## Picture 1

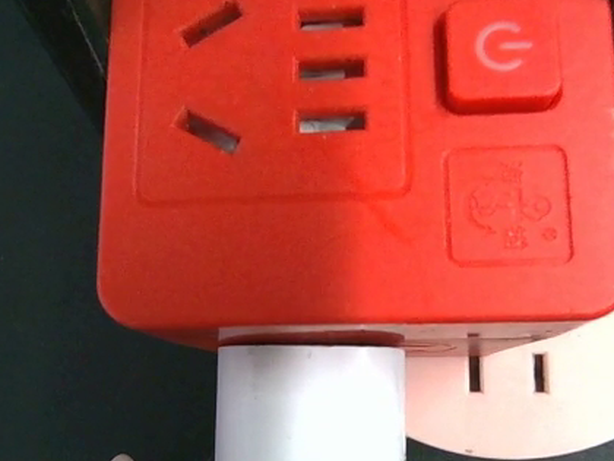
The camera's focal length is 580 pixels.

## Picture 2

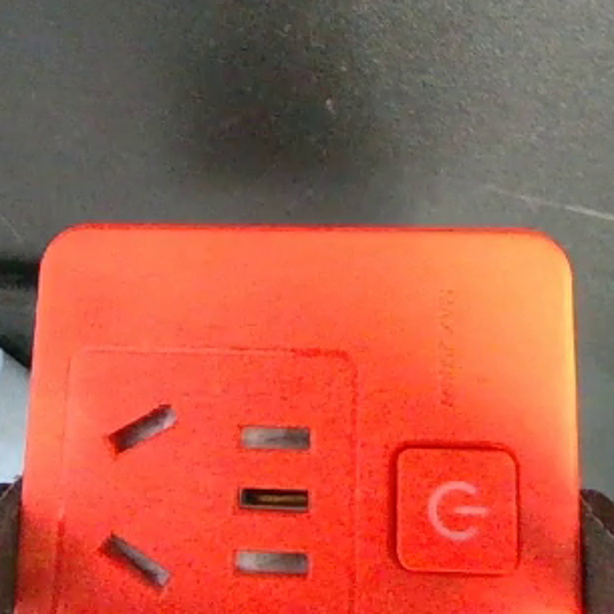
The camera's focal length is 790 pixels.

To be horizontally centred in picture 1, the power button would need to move left.
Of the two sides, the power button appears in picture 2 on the right.
